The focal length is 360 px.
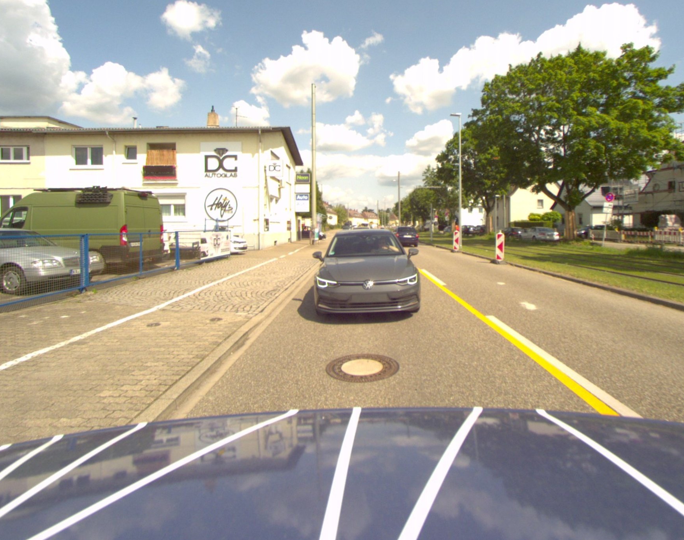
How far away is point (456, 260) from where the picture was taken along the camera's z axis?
51.0ft

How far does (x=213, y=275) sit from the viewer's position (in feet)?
38.8

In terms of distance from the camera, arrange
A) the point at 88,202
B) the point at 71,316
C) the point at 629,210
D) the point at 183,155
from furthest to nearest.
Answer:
1. the point at 629,210
2. the point at 183,155
3. the point at 88,202
4. the point at 71,316

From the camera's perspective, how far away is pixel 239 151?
21.0 meters

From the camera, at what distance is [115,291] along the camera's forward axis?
917 cm

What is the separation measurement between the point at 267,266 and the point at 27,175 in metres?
18.7

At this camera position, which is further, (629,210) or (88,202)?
(629,210)

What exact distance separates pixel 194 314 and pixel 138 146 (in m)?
19.3

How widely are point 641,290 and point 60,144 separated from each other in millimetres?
28668

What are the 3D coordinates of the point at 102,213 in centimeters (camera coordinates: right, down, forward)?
(-686, -164, 1045)

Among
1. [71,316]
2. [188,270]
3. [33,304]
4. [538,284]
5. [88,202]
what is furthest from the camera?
[188,270]

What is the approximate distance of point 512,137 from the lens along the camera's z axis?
2481cm

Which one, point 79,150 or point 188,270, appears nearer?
point 188,270

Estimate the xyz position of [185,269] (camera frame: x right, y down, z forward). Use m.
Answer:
(-5.64, -0.08, 13.30)

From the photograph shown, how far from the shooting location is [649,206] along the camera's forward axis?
34.3 m

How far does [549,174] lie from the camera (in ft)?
80.6

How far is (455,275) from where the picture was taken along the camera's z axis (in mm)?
11009

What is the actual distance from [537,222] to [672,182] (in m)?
15.1

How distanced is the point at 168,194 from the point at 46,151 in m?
7.84

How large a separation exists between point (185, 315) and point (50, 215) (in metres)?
7.04

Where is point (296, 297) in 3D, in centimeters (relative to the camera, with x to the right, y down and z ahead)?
(-106, 62, 870)

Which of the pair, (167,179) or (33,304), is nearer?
(33,304)

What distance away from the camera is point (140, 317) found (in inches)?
267
